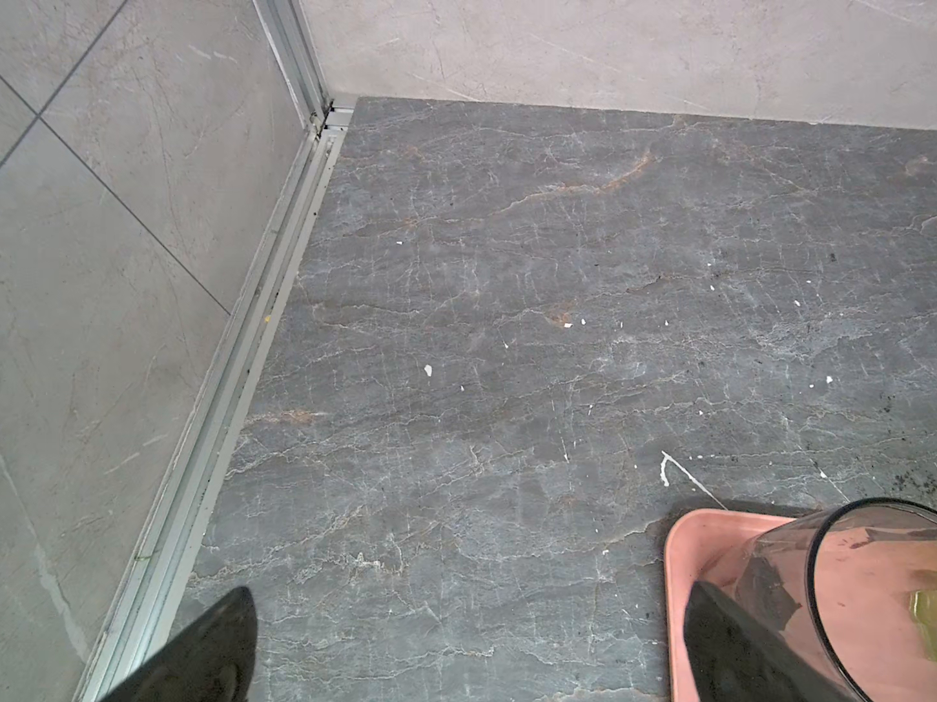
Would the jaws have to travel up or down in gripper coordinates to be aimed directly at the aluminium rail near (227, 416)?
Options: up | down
down

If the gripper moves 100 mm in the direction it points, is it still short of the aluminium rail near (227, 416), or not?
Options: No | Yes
Yes

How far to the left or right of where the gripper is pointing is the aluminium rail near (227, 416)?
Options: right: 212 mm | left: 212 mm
left: 212 mm

